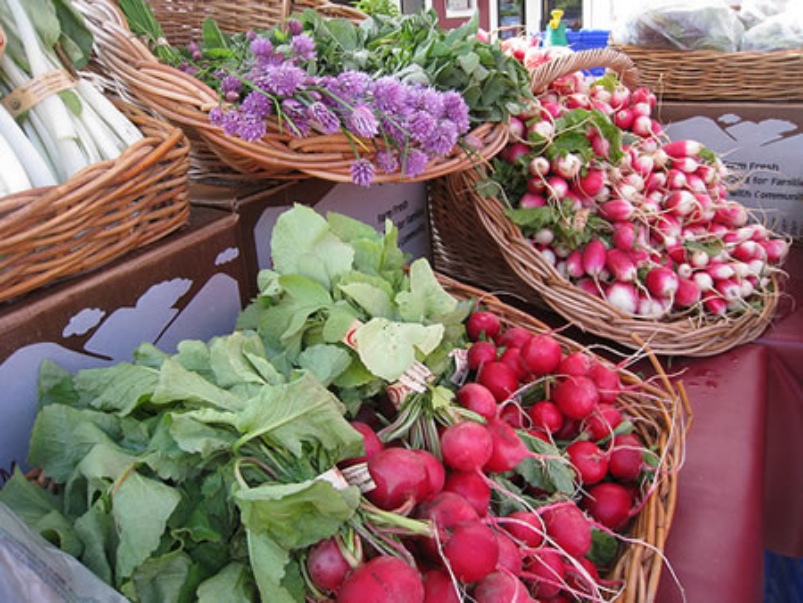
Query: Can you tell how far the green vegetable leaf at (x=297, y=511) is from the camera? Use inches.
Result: Depth: 22.4 inches.
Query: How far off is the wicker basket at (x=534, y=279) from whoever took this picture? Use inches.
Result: The camera is 38.3 inches from the wicker basket at (x=534, y=279).
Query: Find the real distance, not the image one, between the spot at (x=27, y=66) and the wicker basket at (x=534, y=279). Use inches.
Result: 22.2 inches
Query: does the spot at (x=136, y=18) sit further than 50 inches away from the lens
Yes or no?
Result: No
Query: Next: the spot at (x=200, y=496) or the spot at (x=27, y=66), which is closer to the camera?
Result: That's the spot at (x=200, y=496).
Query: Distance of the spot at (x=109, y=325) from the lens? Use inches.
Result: I'd say 28.0 inches.
